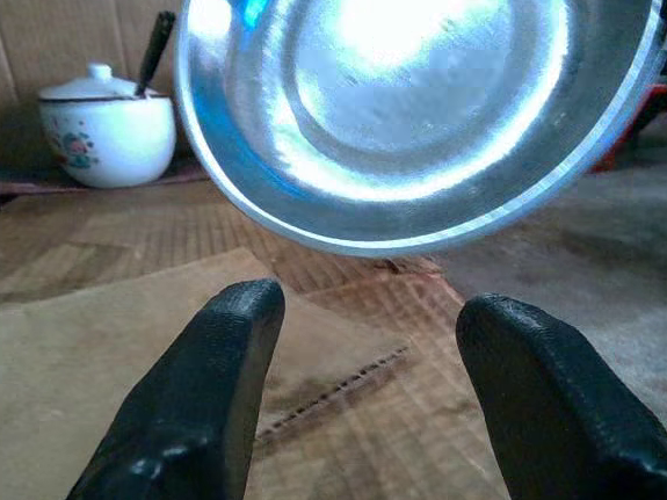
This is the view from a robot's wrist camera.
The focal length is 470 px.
What's the depth of the spot at pixel (179,275) in this frame in inches? Round it. Format: JSON
Answer: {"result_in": 10}
How far does the camera sit from the spot at pixel (219,308) in inches? Round it. Format: JSON
Answer: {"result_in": 3}
How far away from the viewer does the spot at pixel (19,288) sit in inches? Round it. Format: JSON
Answer: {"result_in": 10}
Can you tell me which is farther away, the spot at pixel (243,94) or the spot at pixel (146,164)? Format: JSON
Answer: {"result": "spot at pixel (146,164)"}
From the camera, how far is the spot at pixel (22,456) in inches? Round it. Format: JSON
Answer: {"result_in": 5}
Depth of the spot at pixel (579,340) from the viewer in inches? Round it. Format: JSON
Answer: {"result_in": 3}
